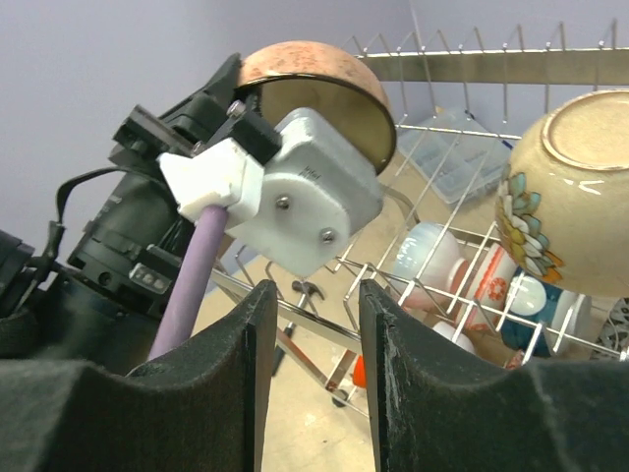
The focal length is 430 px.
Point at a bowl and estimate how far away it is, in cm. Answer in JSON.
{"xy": [613, 194], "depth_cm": 18.8}
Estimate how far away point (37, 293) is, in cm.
18.0
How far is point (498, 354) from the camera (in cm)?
47.1
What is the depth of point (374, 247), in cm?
73.9
